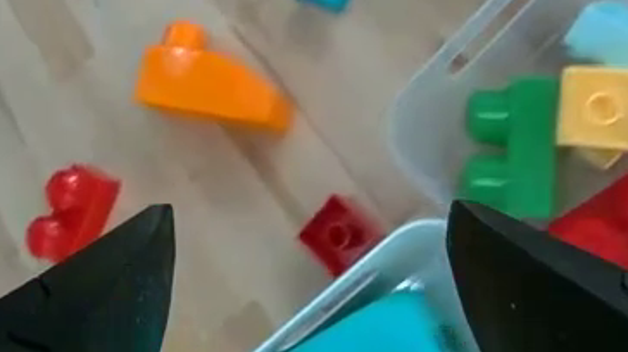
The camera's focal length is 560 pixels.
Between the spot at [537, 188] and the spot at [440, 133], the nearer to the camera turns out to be the spot at [537, 188].
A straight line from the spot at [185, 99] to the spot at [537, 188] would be 19 cm long.
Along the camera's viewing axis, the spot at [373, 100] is 32 cm out.
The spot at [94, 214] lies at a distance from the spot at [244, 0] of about 17 cm.
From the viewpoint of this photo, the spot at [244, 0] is 36 cm away.
